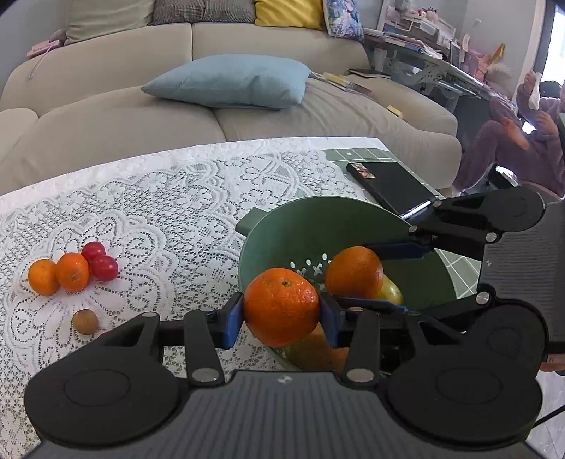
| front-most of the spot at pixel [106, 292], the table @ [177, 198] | The spot at pixel [106, 292]. |
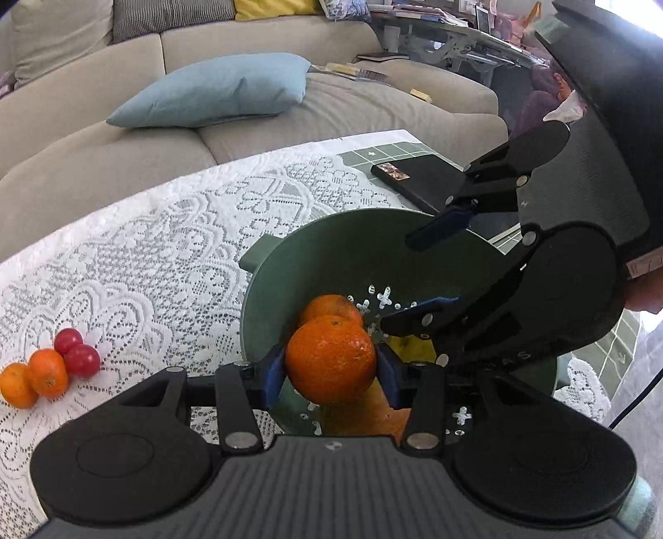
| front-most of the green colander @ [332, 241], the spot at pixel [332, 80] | The green colander @ [332, 241]. |
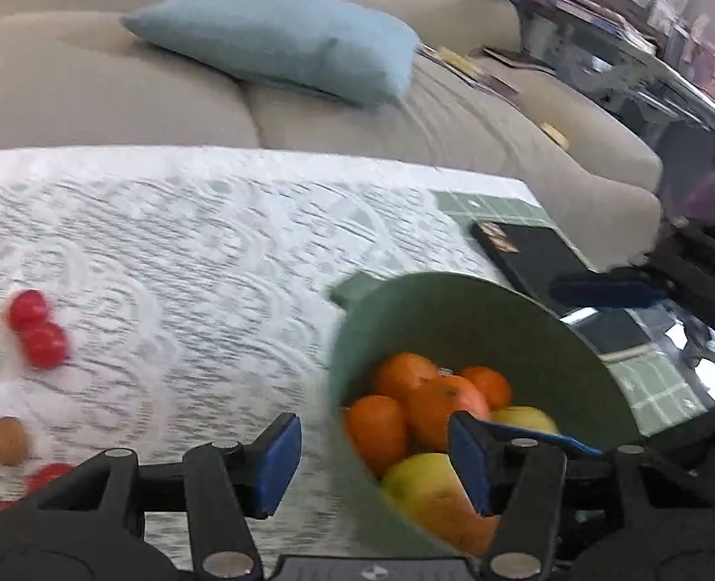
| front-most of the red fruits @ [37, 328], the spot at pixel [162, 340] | The red fruits @ [37, 328]. |
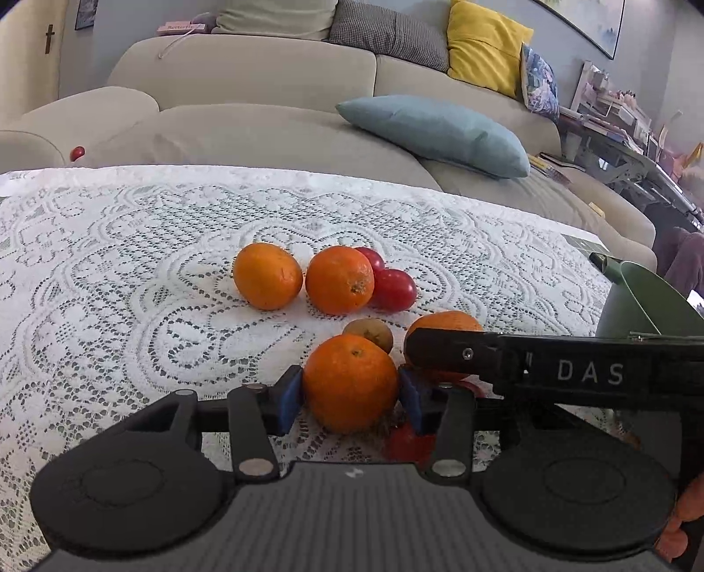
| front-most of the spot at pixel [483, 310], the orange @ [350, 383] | The orange @ [350, 383]. |
